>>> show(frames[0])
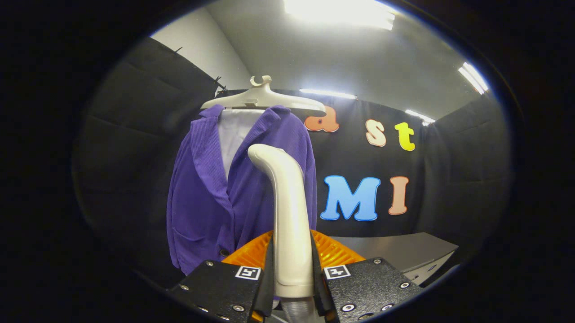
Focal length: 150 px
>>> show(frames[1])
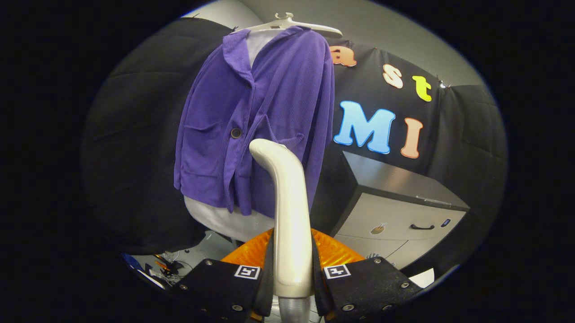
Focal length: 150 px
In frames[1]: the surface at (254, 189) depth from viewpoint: 11.6 inches
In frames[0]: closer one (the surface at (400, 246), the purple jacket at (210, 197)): The purple jacket at (210, 197)
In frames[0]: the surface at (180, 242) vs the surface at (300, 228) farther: The surface at (180, 242)
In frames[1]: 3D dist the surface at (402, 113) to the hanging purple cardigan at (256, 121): 35.3 inches
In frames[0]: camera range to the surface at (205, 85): 32.9 inches
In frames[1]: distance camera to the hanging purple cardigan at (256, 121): 9.8 inches
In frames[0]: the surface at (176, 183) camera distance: 11.0 inches
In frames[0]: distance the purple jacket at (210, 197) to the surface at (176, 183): 5.1 inches
